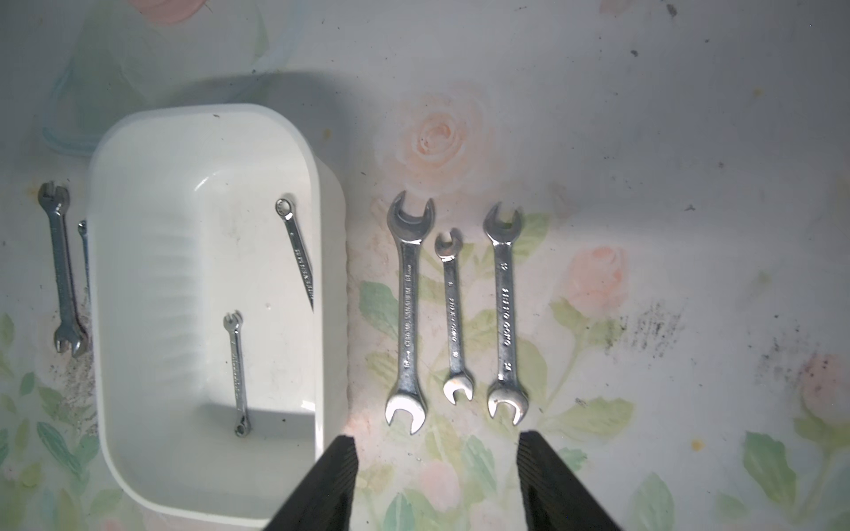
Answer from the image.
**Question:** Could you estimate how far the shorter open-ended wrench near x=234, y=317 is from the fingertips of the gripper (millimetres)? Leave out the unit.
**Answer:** 227

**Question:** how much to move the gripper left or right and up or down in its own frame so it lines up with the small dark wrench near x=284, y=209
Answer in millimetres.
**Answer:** left by 120 and up by 20

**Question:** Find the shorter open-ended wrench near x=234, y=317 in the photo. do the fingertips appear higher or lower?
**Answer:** lower

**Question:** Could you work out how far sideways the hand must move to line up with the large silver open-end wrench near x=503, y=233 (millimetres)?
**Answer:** right by 55

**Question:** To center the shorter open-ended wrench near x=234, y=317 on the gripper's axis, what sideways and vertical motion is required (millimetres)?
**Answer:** left by 164 and down by 58

